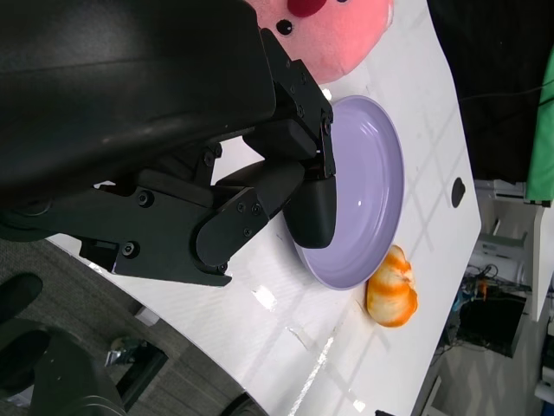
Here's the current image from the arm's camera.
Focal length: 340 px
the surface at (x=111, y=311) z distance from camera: 896 millimetres
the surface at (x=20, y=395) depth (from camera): 458 millimetres
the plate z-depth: 415 millimetres
